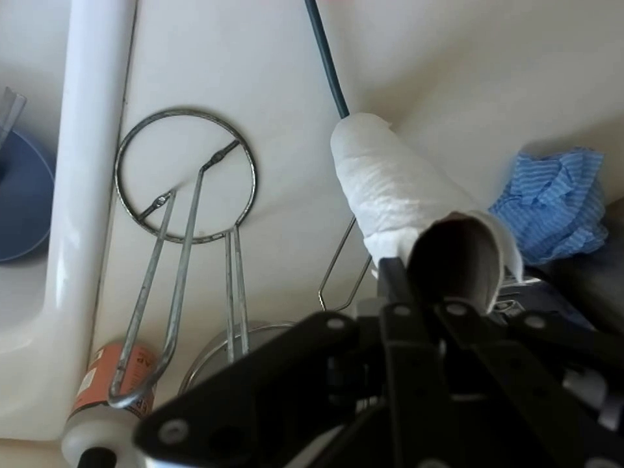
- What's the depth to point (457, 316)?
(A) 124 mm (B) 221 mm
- A
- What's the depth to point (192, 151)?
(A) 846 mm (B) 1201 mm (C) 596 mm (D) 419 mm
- D
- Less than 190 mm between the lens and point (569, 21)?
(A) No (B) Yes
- A
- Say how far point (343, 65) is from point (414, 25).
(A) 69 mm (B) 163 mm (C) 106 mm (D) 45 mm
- A
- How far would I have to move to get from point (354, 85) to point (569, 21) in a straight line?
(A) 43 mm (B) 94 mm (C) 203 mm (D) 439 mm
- C
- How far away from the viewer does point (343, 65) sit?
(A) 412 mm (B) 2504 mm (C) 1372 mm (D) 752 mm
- A
